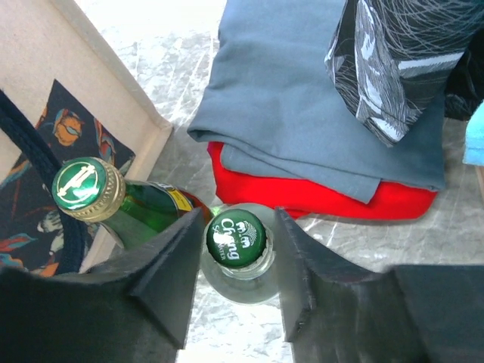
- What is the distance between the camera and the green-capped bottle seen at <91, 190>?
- 0.125 meters.
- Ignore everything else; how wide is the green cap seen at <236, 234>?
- 0.026 meters.
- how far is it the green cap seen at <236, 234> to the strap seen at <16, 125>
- 0.115 meters.
